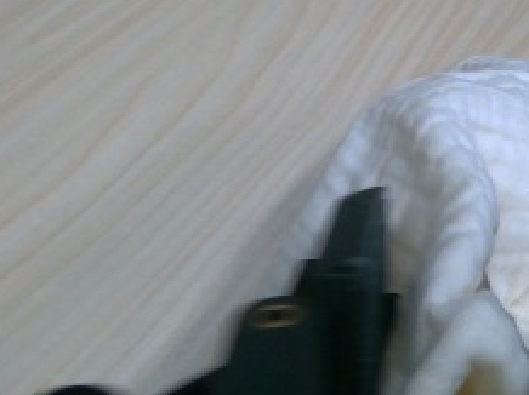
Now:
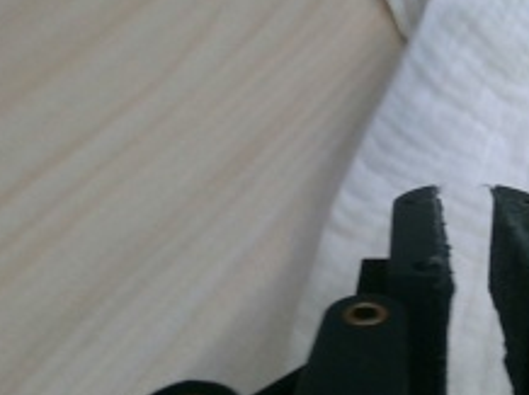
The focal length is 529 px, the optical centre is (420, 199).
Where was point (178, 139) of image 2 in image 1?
[84, 249]
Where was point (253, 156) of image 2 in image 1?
[177, 268]
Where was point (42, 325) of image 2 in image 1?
out of view
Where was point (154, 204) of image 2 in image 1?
[49, 337]
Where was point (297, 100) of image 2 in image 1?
[231, 196]
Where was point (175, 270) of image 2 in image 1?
out of view
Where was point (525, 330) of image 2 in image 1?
on the gripper
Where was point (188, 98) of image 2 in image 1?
[99, 196]
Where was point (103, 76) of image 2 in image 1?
out of view
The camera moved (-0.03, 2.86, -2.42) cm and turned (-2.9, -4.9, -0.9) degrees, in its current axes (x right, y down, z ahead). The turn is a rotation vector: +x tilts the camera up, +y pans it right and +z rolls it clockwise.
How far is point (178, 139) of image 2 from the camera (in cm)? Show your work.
Match in image 1: (84, 249)
Lens distortion: small
With the camera's turn undone = (84, 249) rotated by (2.9, 4.9, 0.9) degrees = (145, 216)
Shift in y = 216 − 139 = 77 px
Pixels from centre = 216 − 199 = 17 px
Depth = (focal length × move down − pixels from centre × move ahead) / shift = (529 × 2.86 − 17 × (-2.42)) / 77 = (1512.94 − (-41.14)) / 77 = 1554.08 / 77 = 20.2 cm
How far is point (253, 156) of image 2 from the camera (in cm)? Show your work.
Match in image 1: (177, 268)
Lens distortion: small
With the camera's turn undone = (177, 268) rotated by (2.9, 4.9, 0.9) degrees = (230, 236)
Shift in y = 236 − 156 = 80 px
Pixels from centre = 236 − 199 = 37 px
Depth = (focal length × move down − pixels from centre × move ahead) / shift = (529 × 2.86 − 37 × (-2.42)) / 80 = (1512.94 − (-89.54)) / 80 = 1602.48 / 80 = 20.0 cm
